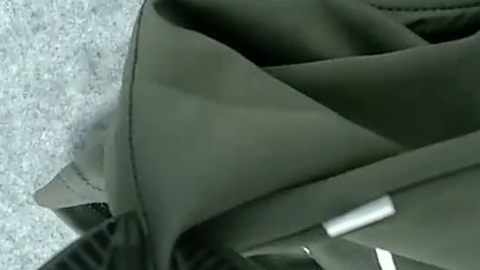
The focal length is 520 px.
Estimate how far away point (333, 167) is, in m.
0.125
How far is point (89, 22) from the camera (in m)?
0.206
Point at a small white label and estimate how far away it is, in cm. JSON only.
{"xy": [381, 209], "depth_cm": 11.7}
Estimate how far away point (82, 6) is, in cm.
20.5
